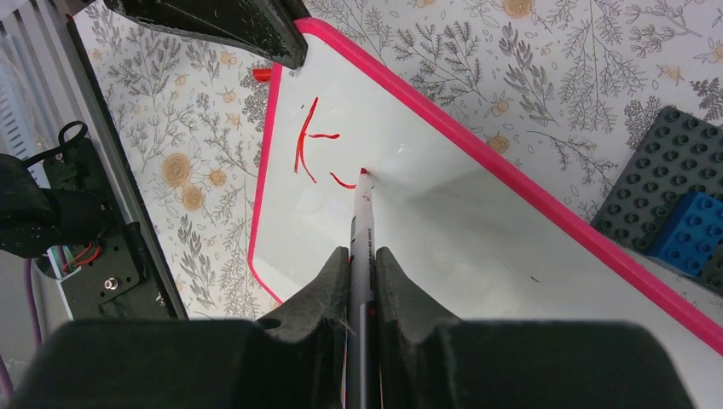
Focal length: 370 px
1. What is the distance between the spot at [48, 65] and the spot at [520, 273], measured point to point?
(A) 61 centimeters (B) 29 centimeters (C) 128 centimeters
(A)
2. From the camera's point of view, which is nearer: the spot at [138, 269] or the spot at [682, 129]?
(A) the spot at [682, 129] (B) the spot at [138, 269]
(A)
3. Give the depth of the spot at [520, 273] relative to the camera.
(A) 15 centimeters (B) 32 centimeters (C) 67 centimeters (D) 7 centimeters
(A)
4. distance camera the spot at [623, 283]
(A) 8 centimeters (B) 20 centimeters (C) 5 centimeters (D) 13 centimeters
(D)
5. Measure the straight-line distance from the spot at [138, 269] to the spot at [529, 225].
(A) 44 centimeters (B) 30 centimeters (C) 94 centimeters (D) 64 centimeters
(A)
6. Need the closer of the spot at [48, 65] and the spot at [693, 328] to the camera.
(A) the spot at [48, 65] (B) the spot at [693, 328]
(B)
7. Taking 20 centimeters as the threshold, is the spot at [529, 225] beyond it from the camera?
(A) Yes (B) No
(B)
